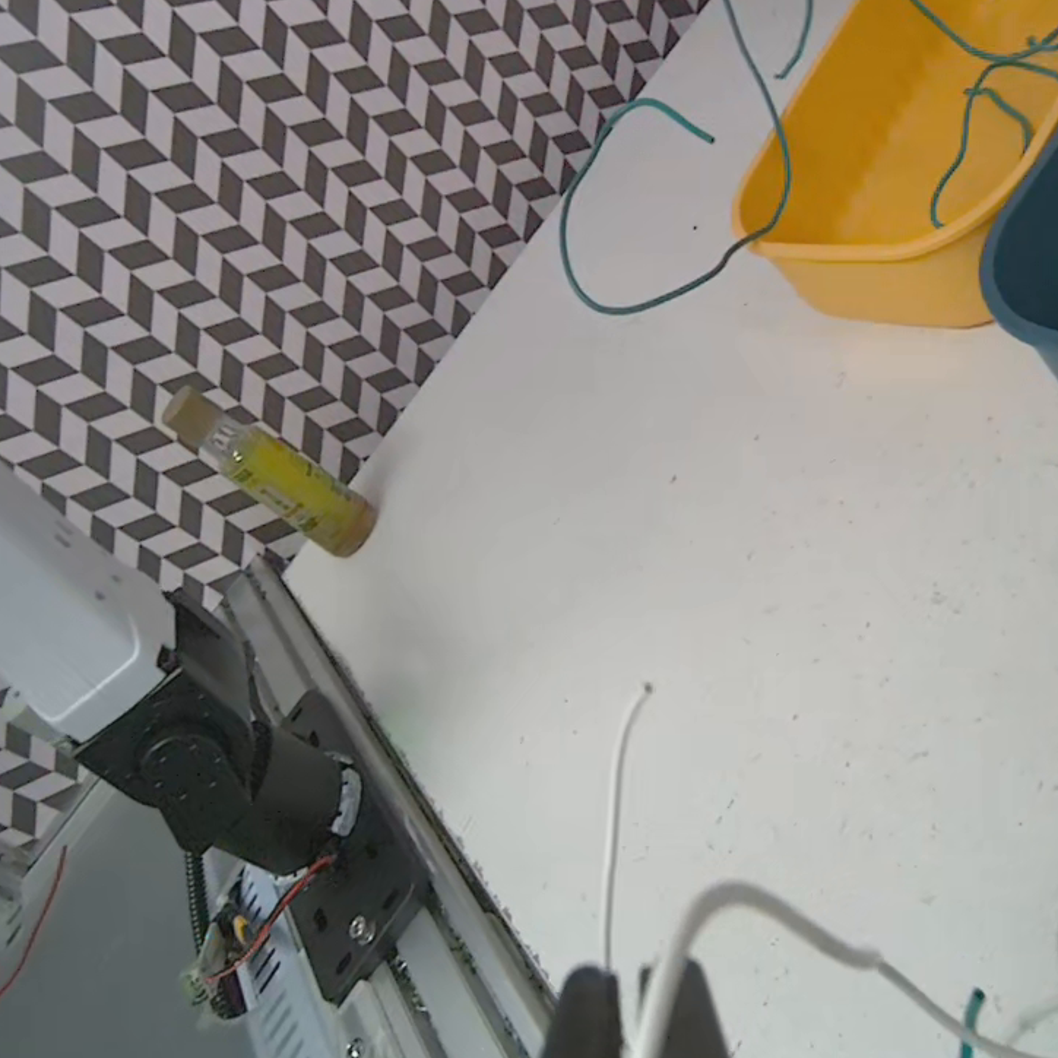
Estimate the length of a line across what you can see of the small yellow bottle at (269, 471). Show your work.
Actual span ≈ 16.3 cm
Edges: (169, 400), (366, 539)
Span in pixels = √((366 - 169)² + (539 - 400)²) = 241 px
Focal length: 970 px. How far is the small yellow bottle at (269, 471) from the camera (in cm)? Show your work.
Distance = focal length · actual span / span in pixels = 970 · 16.3 / 241 = 65.6 cm
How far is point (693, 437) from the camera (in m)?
0.543
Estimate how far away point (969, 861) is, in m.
0.325
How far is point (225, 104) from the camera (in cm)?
71.0
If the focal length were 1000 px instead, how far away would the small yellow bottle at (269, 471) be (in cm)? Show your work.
Distance = focal length · actual span / span in pixels = 1000 · 16.3 / 241 = 67.6 cm
